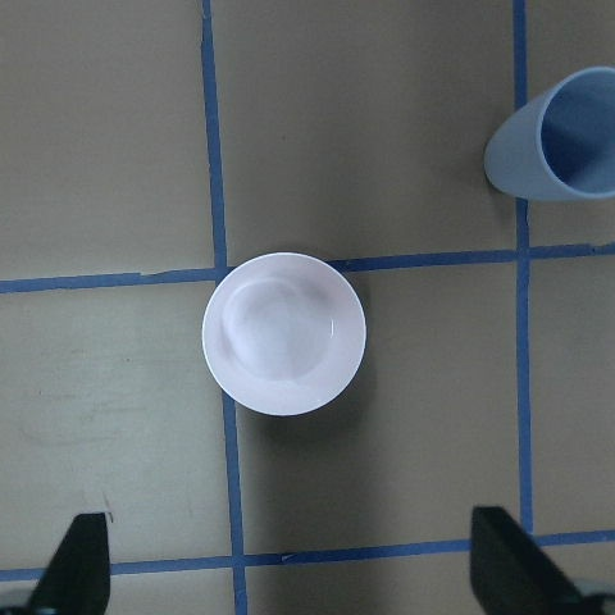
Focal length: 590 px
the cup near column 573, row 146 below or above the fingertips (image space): Above.
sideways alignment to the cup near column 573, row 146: 9.0 inches to the right.
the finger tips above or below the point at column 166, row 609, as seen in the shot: Above.
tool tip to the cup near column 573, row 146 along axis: 11.5 inches.
